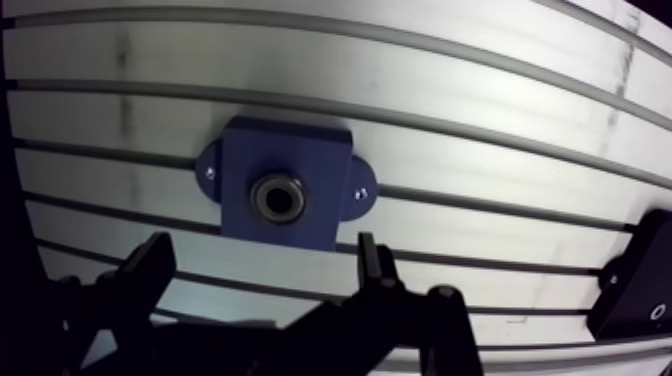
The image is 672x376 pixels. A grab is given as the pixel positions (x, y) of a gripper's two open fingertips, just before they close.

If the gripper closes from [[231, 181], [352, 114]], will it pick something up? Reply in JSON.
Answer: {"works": false, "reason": "finger_hits_object"}

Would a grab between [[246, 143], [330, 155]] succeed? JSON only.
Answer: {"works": false, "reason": "too_narrow"}

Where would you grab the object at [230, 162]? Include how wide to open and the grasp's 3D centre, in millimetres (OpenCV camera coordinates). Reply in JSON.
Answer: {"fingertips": [[216, 171], [355, 191]], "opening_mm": 90, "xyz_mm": [-30, -11, 242]}

